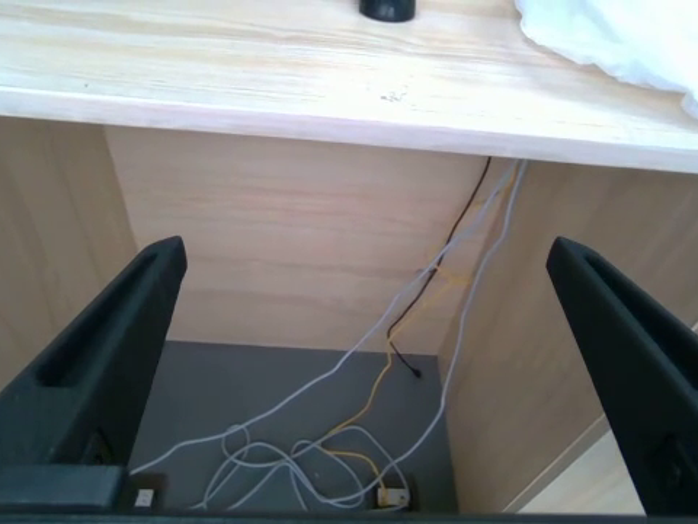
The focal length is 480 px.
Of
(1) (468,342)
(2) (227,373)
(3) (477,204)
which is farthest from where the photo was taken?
(2) (227,373)

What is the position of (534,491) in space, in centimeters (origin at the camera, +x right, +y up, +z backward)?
(29.4, -36.4, -77.8)

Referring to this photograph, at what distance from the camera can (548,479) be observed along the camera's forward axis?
28.94 inches

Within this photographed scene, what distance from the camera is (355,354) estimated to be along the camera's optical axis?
4.269 ft

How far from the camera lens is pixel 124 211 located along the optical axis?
0.973 m

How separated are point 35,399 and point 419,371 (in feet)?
4.135

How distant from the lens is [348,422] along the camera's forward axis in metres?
1.179

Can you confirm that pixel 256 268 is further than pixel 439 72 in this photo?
Yes

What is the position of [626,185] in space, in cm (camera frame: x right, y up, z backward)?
(34.1, 9.4, -61.2)

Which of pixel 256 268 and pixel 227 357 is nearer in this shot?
pixel 256 268

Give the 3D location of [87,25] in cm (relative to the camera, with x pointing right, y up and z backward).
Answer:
(-18.8, 17.0, -34.9)

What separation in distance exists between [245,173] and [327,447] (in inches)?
25.84

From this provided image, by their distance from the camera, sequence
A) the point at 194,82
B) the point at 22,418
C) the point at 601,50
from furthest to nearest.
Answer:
the point at 601,50 → the point at 194,82 → the point at 22,418

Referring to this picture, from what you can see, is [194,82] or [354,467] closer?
[194,82]

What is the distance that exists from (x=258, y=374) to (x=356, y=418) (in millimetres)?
274

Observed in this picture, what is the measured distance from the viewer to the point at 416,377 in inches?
50.06

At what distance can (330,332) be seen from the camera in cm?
126.3

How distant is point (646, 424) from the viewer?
95 mm

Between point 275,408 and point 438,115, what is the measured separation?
101.4 cm

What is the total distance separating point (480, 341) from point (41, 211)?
82.5 centimetres

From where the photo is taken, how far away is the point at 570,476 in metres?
0.708

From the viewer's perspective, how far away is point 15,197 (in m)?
0.626
